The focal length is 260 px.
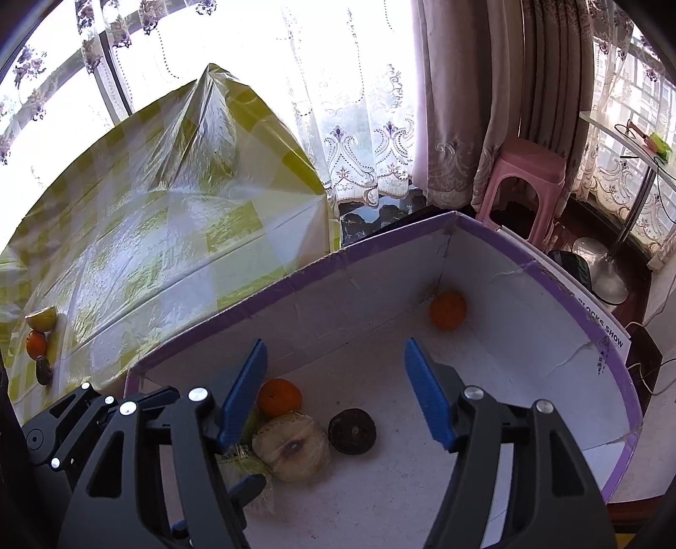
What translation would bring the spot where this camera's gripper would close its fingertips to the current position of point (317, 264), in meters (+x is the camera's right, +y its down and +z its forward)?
(-0.015, -0.046, 0.051)

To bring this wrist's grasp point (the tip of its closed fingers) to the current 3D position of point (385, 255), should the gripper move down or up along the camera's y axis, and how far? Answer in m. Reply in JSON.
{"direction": "up", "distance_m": 0.053}

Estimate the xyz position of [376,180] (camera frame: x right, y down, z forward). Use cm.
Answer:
(16.6, -41.6, 104.3)

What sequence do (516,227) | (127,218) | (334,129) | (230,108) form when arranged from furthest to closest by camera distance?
(516,227), (334,129), (127,218), (230,108)

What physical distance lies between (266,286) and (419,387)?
0.408 ft

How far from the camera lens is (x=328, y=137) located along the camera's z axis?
2.840ft

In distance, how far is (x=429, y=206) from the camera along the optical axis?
3.780 feet

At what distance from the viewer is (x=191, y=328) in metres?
0.160

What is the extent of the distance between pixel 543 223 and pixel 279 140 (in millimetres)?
985

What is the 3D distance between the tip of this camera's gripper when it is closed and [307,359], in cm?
12.9

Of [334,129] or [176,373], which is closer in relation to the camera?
[176,373]

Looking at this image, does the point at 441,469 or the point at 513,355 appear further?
the point at 513,355

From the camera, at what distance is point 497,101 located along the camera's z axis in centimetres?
57.4

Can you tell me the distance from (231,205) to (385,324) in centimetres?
20.8

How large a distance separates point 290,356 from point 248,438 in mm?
87

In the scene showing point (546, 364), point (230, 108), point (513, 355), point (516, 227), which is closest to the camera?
point (546, 364)

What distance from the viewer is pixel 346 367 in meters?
0.244

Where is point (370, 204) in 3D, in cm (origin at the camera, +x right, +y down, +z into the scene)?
(14.7, -32.8, 111.8)

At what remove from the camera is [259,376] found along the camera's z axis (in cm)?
10.1

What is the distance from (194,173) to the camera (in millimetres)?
309

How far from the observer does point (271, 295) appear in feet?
0.575

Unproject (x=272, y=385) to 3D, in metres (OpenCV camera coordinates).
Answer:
(-0.058, 0.096, 0.213)

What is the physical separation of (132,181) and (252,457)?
1.846 ft

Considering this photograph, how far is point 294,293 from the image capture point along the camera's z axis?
0.183 m

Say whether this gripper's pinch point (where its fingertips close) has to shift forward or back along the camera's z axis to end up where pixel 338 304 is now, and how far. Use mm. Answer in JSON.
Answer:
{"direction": "forward", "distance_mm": 85}

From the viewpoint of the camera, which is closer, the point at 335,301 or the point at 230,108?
the point at 335,301

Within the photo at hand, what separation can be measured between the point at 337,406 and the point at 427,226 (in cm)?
17.5
